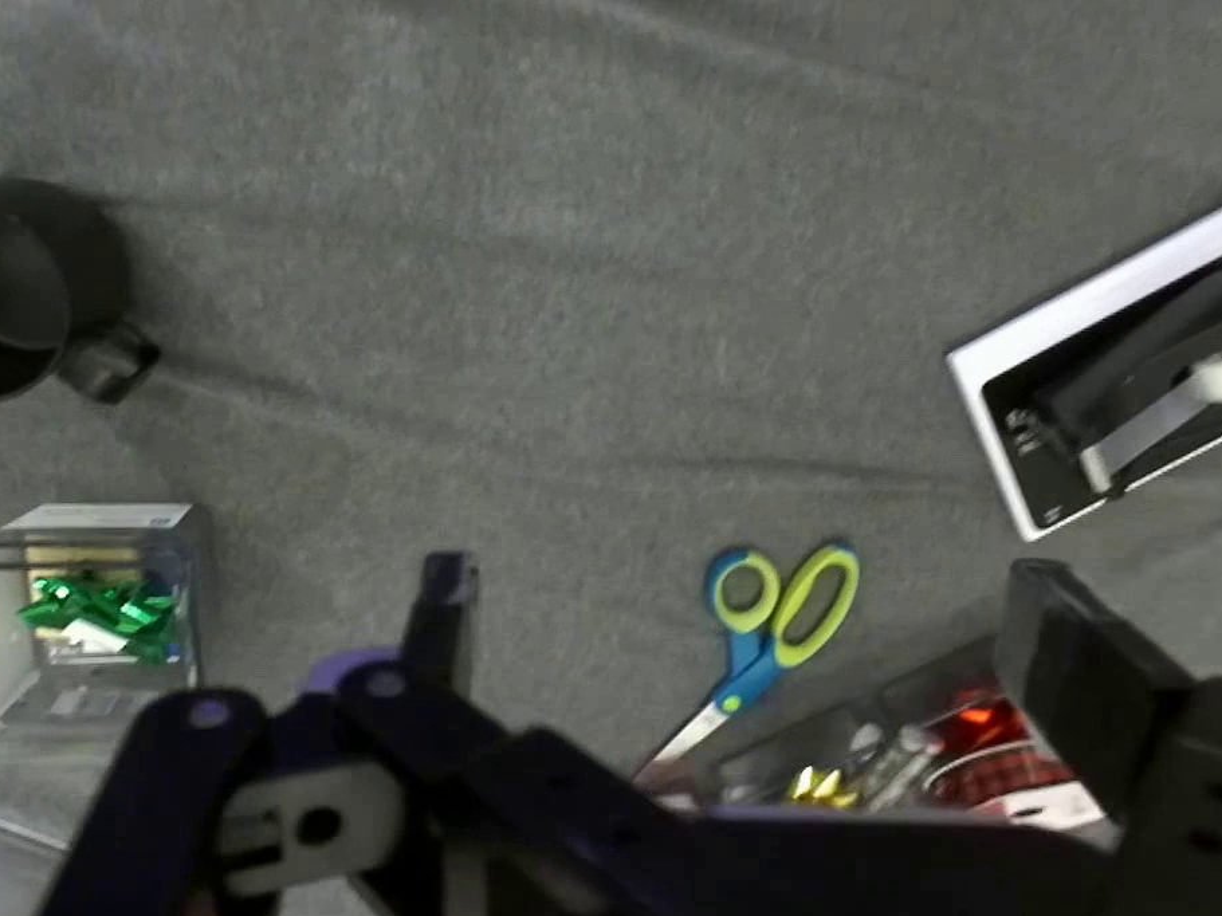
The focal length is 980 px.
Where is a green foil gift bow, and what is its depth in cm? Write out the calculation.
Pixel: (128, 612)
Edge pixels: (33, 587), (169, 630)
Apparent size = √((169 - 33)² + (630 - 587)²) = 143 px
True size ≈ 6.1 cm
Distance from the camera = focal length × true size / apparent size = 980 × 6.1 / 143 = 41.8 cm
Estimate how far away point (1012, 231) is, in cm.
51.1
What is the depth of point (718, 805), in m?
0.60
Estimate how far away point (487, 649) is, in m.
0.56
